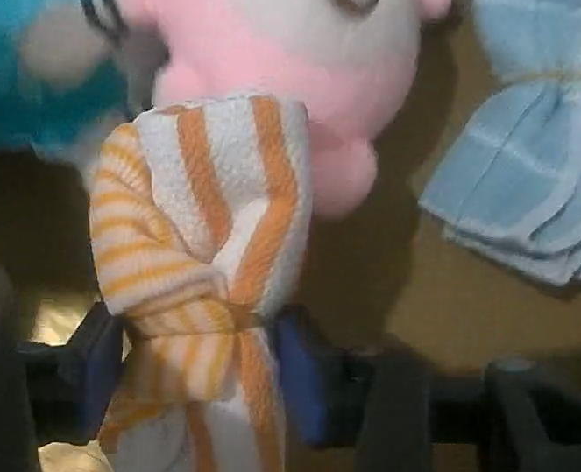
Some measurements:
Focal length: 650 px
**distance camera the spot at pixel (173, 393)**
~11.9 cm

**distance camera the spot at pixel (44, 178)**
~21.6 cm

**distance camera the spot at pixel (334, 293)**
~20.3 cm

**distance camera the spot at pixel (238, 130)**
~12.6 cm

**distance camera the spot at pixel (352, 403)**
~9.2 cm

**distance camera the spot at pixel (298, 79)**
~17.3 cm

